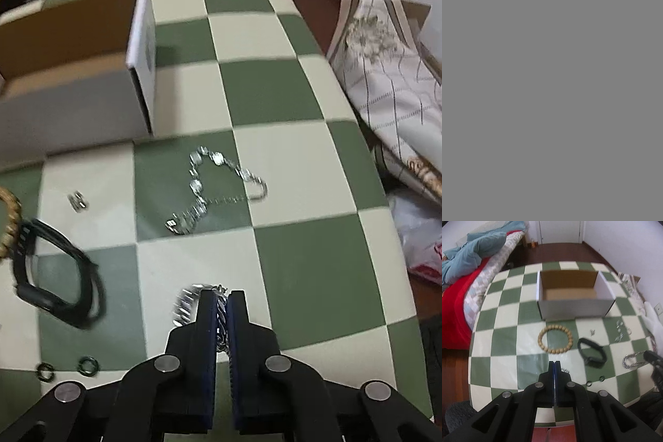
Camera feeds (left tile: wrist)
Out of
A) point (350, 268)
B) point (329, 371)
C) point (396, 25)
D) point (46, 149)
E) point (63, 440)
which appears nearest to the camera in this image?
point (63, 440)

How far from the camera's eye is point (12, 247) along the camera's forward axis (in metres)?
0.202

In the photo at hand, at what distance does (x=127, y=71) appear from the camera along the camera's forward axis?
0.173 m

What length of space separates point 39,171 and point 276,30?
26.4 centimetres

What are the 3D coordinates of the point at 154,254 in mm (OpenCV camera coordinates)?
(-42, 22, 203)

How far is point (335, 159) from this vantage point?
22.9 centimetres

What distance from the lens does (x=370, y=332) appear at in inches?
7.18

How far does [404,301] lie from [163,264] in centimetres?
16.5

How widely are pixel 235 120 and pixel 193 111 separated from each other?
0.114 ft

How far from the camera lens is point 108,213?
214 mm

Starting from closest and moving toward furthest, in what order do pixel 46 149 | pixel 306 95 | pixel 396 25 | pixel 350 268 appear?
pixel 350 268
pixel 46 149
pixel 306 95
pixel 396 25

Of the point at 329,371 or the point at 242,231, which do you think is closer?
the point at 329,371

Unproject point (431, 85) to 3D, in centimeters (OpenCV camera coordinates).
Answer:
(49.7, -31.8, 59.3)

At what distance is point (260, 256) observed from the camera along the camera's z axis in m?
0.202

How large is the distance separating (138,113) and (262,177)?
98mm

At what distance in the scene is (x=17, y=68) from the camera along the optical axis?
0.261 meters

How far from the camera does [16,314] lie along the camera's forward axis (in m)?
0.186

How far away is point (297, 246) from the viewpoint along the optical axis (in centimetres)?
20.5

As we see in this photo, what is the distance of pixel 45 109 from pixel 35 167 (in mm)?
62

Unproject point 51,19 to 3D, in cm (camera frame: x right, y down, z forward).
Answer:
(-15.7, -18.5, 22.4)

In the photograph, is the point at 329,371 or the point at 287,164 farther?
the point at 287,164

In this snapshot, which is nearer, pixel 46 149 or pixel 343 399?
pixel 343 399

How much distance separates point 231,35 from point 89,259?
24.7 centimetres
